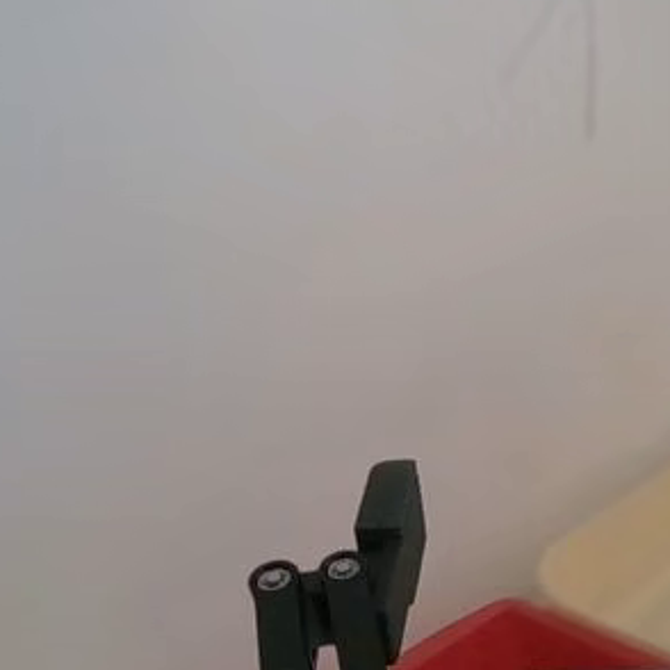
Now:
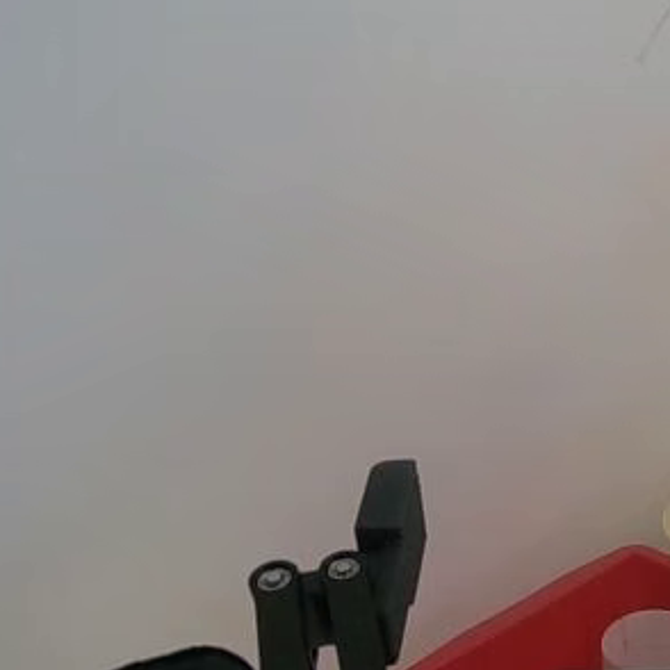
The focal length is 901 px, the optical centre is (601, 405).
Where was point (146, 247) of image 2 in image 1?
out of view
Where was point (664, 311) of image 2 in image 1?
[538, 346]
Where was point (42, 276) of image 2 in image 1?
out of view
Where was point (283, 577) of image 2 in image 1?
on the gripper
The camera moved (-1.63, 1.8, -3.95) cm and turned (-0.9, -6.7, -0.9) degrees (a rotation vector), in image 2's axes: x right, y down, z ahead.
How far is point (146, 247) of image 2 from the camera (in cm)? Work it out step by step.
Match in image 1: out of view, so can't triangulate
Depth by eye ≈ 37.7 cm
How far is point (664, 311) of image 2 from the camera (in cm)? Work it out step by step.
Match in image 1: (538, 346)
Lens distortion: small
With the camera's turn undone = (538, 346) rotated by (0.9, 6.7, 0.9) degrees = (645, 332)
Shift in y = 332 - 311 = 21 px
Pixels from centre = 332 - 405 = -73 px
Depth = (focal length · move down - pixels from centre · move ahead) / shift = (901 · 1.8 - (-73) · (-3.95)) / 21 = (1621.8 - 288.35) / 21 = 1333.45 / 21 = 63.5 cm
